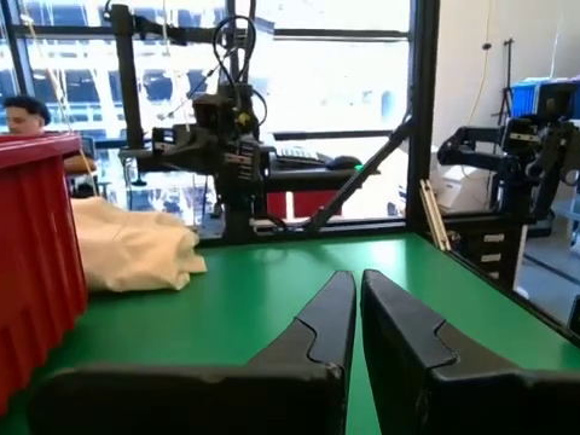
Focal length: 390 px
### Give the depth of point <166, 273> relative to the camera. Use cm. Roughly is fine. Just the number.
58

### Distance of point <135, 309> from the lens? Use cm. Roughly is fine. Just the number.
53

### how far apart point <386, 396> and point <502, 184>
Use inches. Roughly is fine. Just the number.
34

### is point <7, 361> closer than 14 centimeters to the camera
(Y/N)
N

